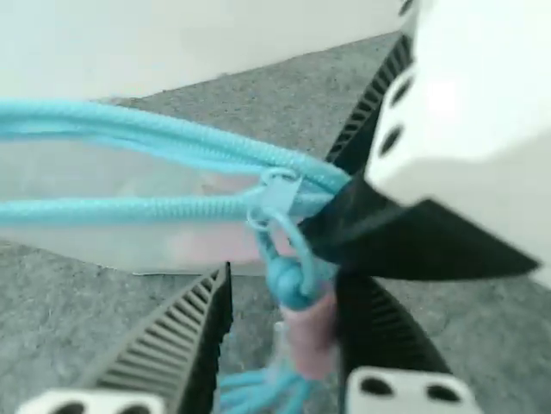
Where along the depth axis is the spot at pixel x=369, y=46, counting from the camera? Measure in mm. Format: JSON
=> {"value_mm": 531}
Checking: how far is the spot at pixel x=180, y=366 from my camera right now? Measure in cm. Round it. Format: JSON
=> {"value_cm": 8}
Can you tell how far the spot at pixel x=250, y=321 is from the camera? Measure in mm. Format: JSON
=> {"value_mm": 266}
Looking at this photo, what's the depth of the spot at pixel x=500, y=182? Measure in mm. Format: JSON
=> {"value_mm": 47}
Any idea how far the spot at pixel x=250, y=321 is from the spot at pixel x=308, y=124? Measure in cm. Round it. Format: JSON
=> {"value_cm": 23}
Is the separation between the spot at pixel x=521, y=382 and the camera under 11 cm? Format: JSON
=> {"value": false}
